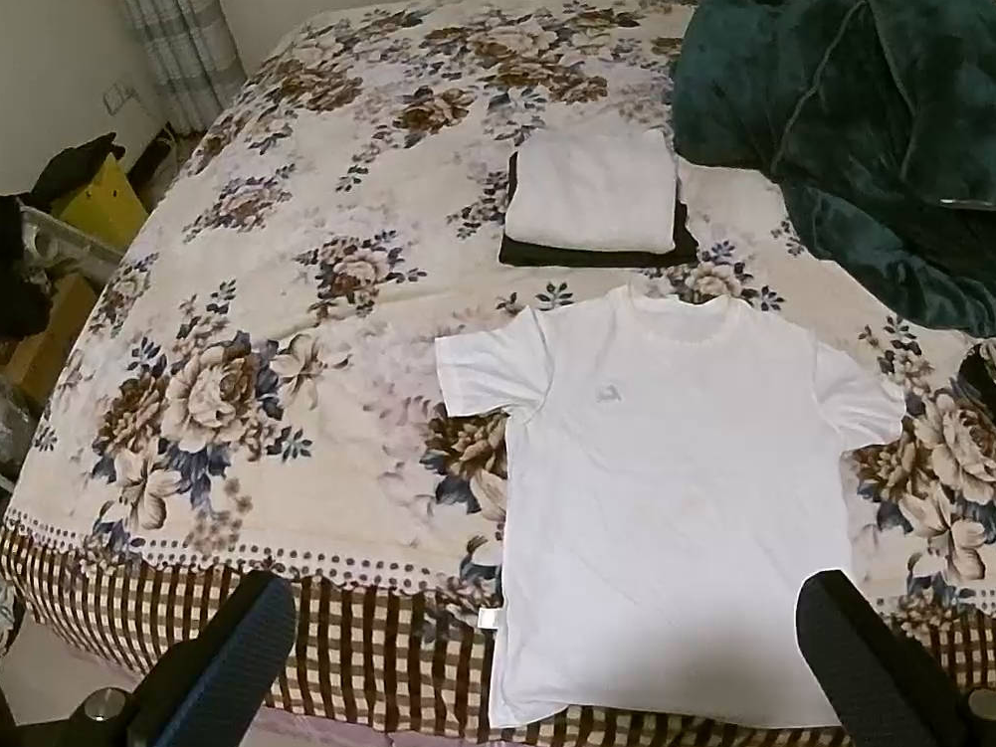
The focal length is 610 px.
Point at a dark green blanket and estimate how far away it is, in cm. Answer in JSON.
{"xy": [878, 85], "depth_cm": 92.5}
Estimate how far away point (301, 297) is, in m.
0.916
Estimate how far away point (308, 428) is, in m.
0.791
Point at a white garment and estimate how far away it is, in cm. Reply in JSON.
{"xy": [674, 440], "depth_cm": 77.8}
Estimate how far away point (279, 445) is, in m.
0.779
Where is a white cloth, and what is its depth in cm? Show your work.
Pixel: (596, 184)
Edge pixels: (516, 180), (677, 189)
Size in the image = sqrt((677 - 516)^2 + (189 - 180)^2) = 161 px
Physical size ≈ 25.3 cm
Depth = focal length * physical size / size in the image = 610 * 25.3 / 161 = 95.9 cm
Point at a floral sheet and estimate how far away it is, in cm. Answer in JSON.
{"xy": [248, 408], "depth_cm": 80.9}
